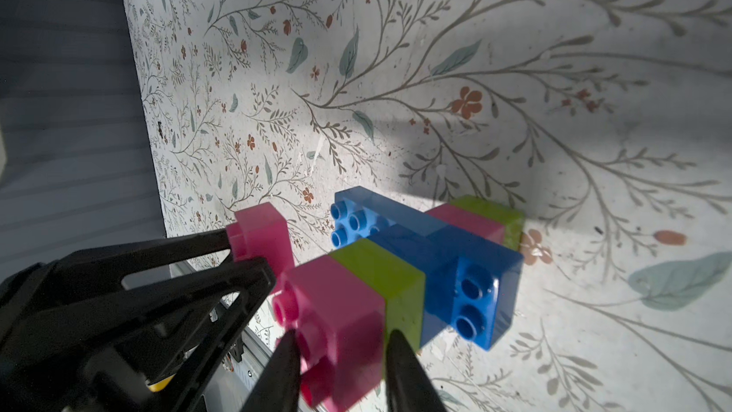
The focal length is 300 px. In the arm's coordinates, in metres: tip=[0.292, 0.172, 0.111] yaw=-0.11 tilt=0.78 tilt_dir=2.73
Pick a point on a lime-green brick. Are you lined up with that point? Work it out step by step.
Lime-green brick: pixel (387, 273)
Where the gripper would land, going straight down: (349, 345)
Error right in the picture ≈ 0.002 m
Error up in the picture ≈ 0.017 m
Picture right, in the arm's axes = (cos(yaw), sin(yaw)) = (cos(-0.11), sin(-0.11)) = (0.994, -0.110)
Picture up, in the arm's axes = (-sin(yaw), cos(yaw)) = (0.110, 0.994)
Move = error right · picture right + error up · picture up = 0.002 · (0.994, -0.110) + 0.017 · (0.110, 0.994) = (0.004, 0.017) m
Goal = tip + move = (0.292, 0.172) + (0.004, 0.017) = (0.296, 0.189) m
Length of the move = √(0.004² + 0.017²) = 0.017 m
Lined up (within 0.02 m)? 0.017 < 0.02, so yes
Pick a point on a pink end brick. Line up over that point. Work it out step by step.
Pink end brick: pixel (325, 304)
Where the gripper would land, going straight down: (349, 345)
Error right in the picture ≈ -0.002 m
Error up in the picture ≈ 0.017 m
Picture right, in the arm's axes = (cos(yaw), sin(yaw)) = (cos(-0.11), sin(-0.11)) = (0.994, -0.110)
Picture up, in the arm's axes = (-sin(yaw), cos(yaw)) = (0.110, 0.994)
Move = error right · picture right + error up · picture up = -0.002 · (0.994, -0.110) + 0.017 · (0.110, 0.994) = (0.000, 0.017) m
Goal = tip + move = (0.292, 0.172) + (0.000, 0.017) = (0.292, 0.189) m
Length of the move = √(0.000² + 0.017²) = 0.017 m
Lined up before the move (within 0.02 m)? 0.017 < 0.02, so yes
